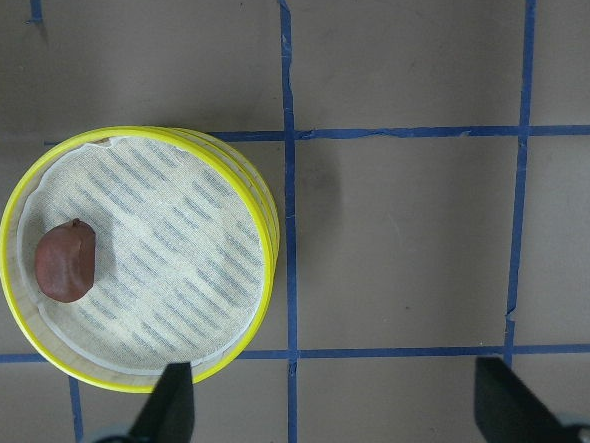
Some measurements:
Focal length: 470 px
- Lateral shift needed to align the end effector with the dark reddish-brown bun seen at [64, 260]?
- 7.8 inches left
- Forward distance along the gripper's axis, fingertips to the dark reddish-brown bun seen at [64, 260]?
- 8.3 inches
